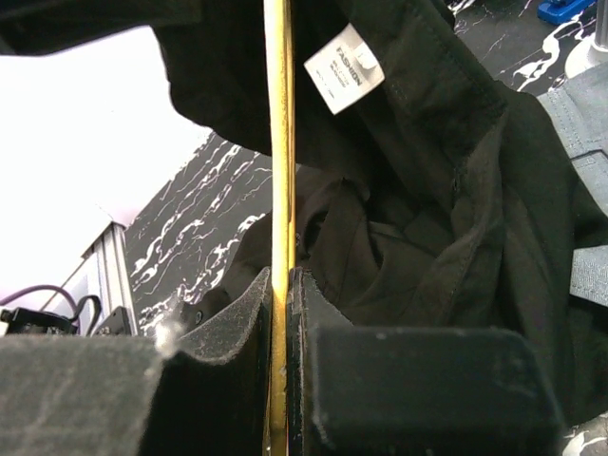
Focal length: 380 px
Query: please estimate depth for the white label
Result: about 7.3 inches
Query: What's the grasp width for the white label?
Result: about 1.3 inches
